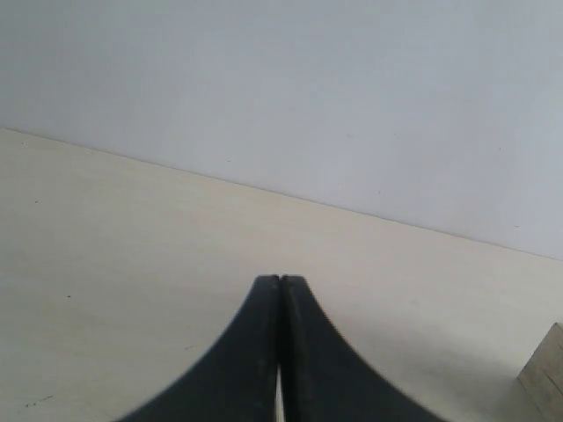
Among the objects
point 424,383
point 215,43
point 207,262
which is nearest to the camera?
point 424,383

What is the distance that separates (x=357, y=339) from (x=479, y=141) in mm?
390

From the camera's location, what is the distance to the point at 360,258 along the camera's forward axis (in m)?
0.599

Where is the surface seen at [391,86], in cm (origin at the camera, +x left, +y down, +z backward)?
(-16.3, -15.3, -63.3)

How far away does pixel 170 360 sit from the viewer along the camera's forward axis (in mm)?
370

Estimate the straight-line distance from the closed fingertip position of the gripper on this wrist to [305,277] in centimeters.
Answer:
41.4

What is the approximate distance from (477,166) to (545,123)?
111 millimetres

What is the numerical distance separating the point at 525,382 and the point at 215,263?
0.351 metres

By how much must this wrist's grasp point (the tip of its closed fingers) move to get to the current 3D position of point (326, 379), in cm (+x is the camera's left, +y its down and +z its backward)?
(-0.6, -0.2, 4.9)

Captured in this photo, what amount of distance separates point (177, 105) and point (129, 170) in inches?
4.79

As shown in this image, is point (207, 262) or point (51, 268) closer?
point (51, 268)

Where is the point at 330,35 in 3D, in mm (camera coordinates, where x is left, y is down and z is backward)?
(-69, -216, -601)

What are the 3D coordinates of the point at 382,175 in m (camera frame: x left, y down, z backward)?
(-0.165, -0.026, -0.701)

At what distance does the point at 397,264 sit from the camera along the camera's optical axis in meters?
0.610

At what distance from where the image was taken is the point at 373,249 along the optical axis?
0.632m

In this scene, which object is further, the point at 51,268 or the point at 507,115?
the point at 507,115

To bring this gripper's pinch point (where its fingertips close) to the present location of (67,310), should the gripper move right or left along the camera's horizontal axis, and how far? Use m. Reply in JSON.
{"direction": "left", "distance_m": 0.191}

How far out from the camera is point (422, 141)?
2.203 ft

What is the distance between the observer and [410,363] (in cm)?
44.0

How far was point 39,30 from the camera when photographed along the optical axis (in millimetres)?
608

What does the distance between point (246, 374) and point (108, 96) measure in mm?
655

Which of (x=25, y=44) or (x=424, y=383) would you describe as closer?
(x=424, y=383)

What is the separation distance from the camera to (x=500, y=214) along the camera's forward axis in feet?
2.399

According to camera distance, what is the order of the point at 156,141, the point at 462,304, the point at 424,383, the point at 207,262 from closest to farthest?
1. the point at 424,383
2. the point at 207,262
3. the point at 462,304
4. the point at 156,141

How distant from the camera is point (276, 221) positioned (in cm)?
63.0

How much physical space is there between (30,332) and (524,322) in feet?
1.835

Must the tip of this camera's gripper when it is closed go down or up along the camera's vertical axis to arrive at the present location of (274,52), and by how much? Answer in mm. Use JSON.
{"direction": "up", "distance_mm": 229}
